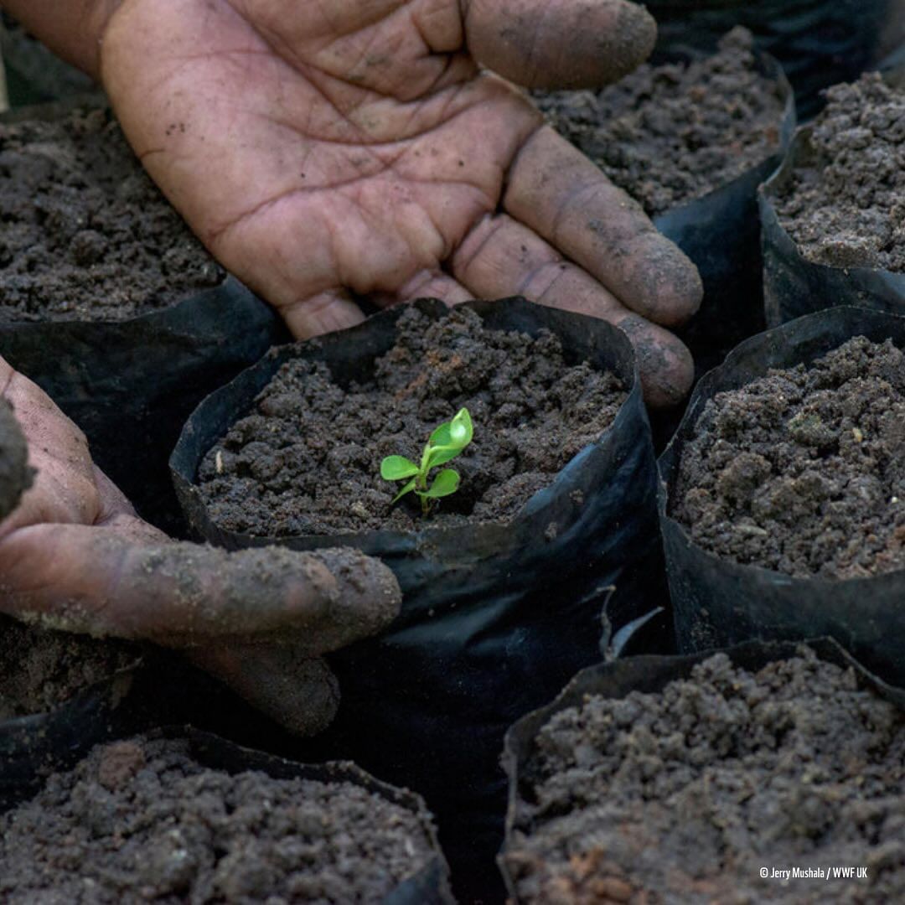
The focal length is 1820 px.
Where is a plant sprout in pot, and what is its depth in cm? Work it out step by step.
Location: (431, 461)
Edges: (394, 504), (471, 416)
Size in the image = sqrt((471 - 394)**2 + (504 - 416)**2) = 117 px
Real size ~ 2.8 cm
Distance = focal length * real size / size in the image = 1820 * 2.8 / 117 = 43.6 cm
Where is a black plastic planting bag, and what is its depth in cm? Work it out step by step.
Location: (473, 585)
Edges: (460, 892), (509, 300)
Size in the image = sqrt((509 - 460)**2 + (892 - 300)**2) = 594 px
Real size ~ 14.5 cm
Distance = focal length * real size / size in the image = 1820 * 14.5 / 594 = 44.4 cm
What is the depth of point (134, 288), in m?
0.522
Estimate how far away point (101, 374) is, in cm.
50.8
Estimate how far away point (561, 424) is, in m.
0.463
